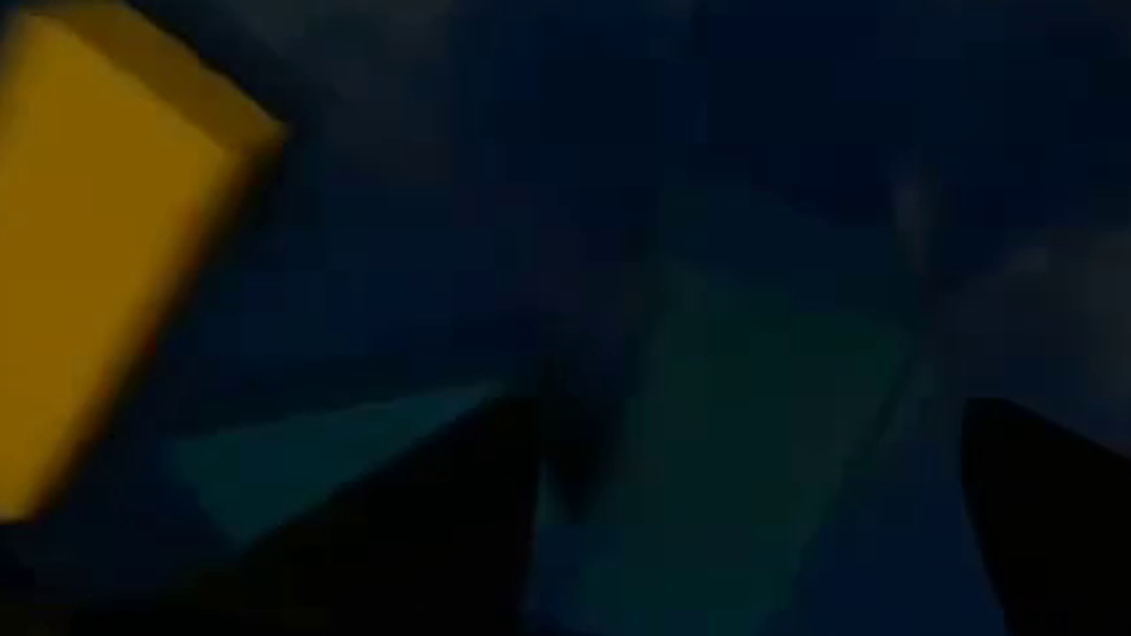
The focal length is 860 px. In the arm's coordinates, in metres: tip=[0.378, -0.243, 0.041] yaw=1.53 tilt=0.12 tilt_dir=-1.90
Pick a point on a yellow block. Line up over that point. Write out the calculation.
Yellow block: at (115, 147)
Where the gripper would land: (758, 356)
Gap right in the image: about -0.086 m
Gap up in the image: about 0.034 m
Image right, in the arm's axes = (cos(yaw), sin(yaw)) = (cos(1.53), sin(1.53)) = (0.041, 0.999)
Image up, in the arm's axes = (-sin(yaw), cos(yaw)) = (-0.999, 0.041)
Move = gap right * image right + gap up * image up = -0.086 * (0.041, 0.999) + 0.034 * (-0.999, 0.041) = (-0.037, -0.085) m
Target = tip + move = (0.378, -0.243) + (-0.037, -0.085) = (0.341, -0.328) m
Length of the move = sqrt((-0.037)^2 + (-0.085)^2) = 0.093 m
Lined up to begin with (within 0.02 m)? 0.093 >= 0.02, so no
